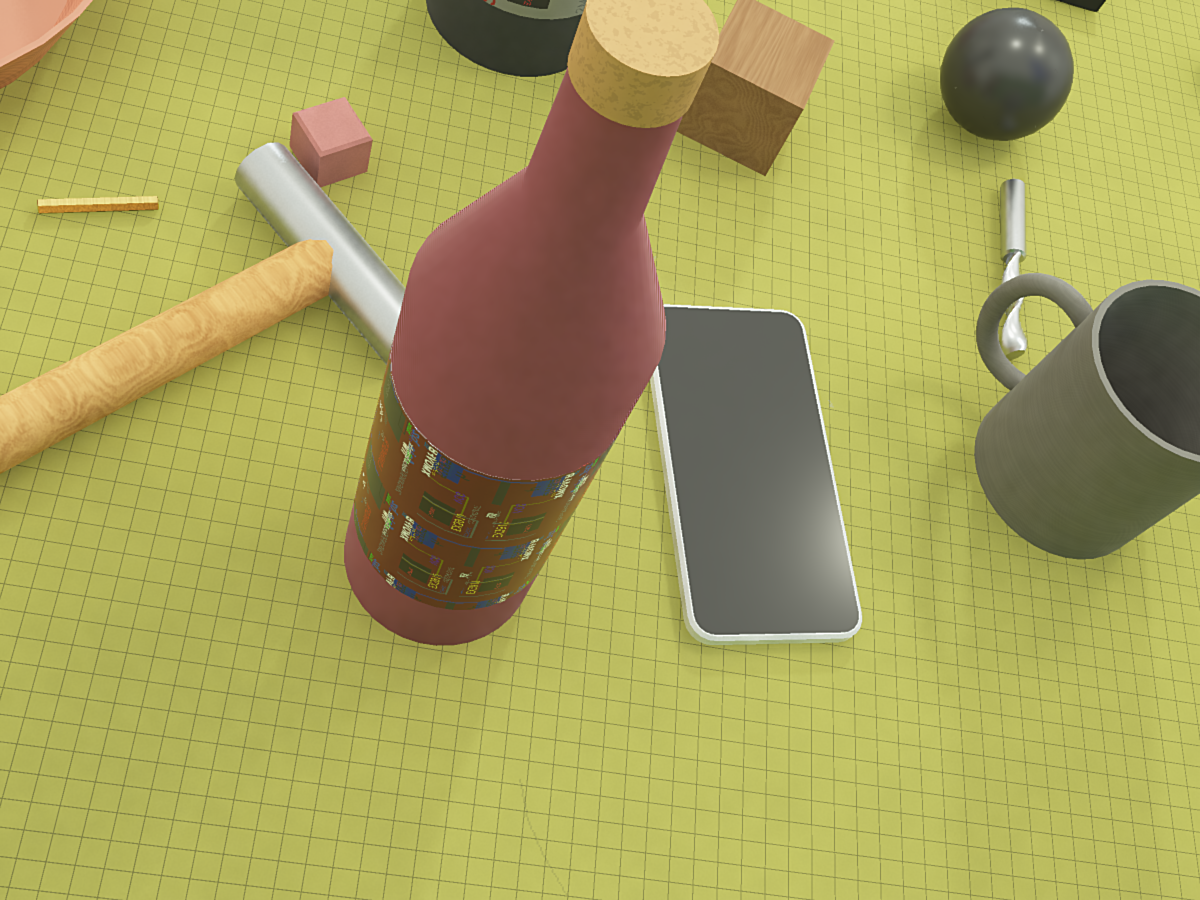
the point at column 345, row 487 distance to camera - 0.565 m.
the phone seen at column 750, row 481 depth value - 0.605 m.
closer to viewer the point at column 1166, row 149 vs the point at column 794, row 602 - The point at column 794, row 602.
